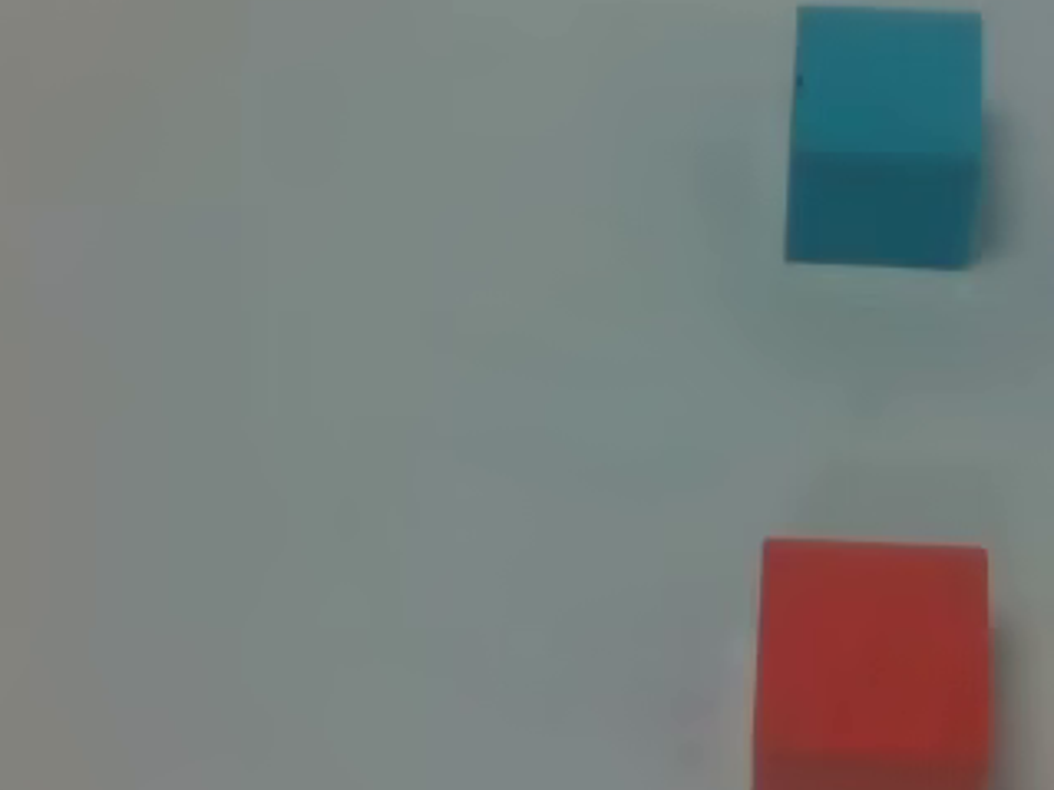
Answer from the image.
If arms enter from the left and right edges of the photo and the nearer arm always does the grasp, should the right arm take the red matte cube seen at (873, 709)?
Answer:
Yes.
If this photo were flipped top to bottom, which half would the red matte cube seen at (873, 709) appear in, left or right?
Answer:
Right.
